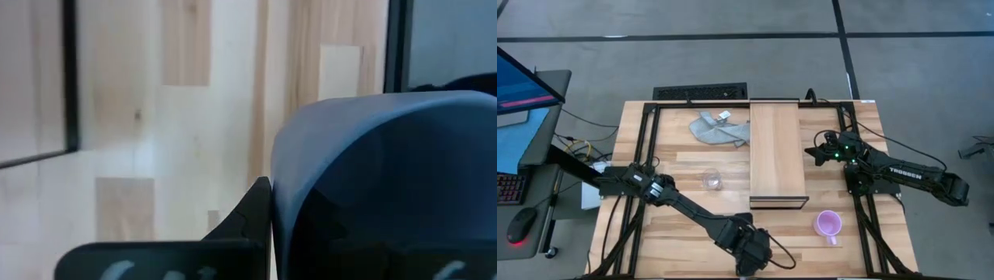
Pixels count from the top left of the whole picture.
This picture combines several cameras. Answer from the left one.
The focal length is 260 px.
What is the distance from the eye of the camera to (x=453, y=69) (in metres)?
0.218

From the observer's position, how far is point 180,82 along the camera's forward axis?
20.9 centimetres

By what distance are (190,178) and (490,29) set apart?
28.4 cm

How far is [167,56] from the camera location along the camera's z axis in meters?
0.207

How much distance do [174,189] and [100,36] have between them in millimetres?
132

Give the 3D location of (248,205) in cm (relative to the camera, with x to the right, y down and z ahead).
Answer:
(0.0, 1.9, 7.7)

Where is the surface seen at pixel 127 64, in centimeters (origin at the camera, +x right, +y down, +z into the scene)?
(-9.4, -5.9, 20.6)

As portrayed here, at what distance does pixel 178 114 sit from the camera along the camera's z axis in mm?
210

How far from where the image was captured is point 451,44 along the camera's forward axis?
21.7cm

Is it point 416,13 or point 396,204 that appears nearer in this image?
point 396,204

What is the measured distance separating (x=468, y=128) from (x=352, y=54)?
13.2 cm

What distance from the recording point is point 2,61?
20.2cm

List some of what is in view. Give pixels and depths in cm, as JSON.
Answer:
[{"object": "blue-grey mug", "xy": [396, 181], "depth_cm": 13.7}]

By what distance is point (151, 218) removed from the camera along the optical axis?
8.45 inches

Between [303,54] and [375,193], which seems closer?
[375,193]

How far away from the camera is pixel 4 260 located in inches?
8.32

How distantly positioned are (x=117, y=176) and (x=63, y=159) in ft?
0.142
